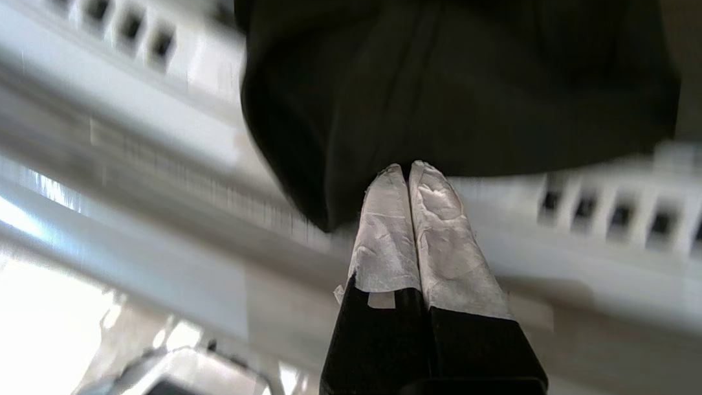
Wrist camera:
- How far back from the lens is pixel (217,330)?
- 7.7 inches
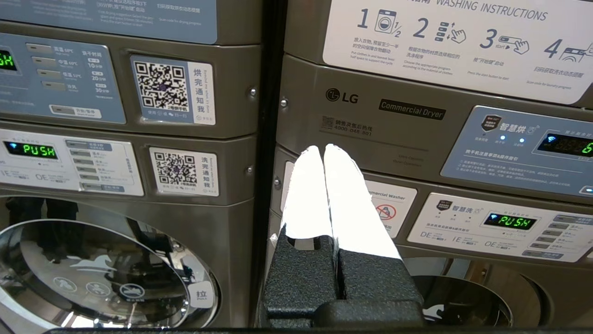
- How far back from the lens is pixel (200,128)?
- 16.5 inches
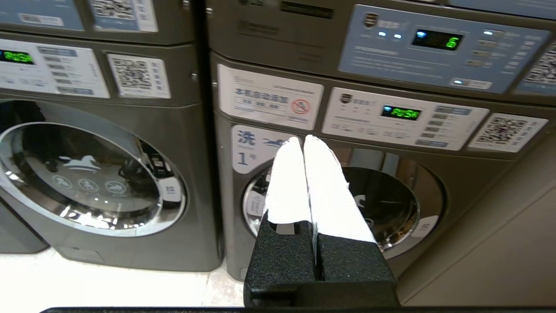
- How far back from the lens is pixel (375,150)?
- 23.1 inches
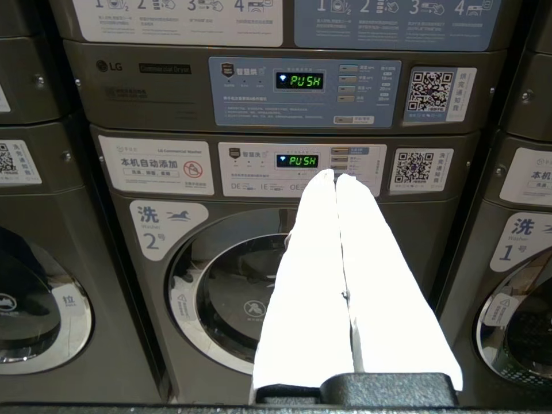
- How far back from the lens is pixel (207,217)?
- 28.3 inches
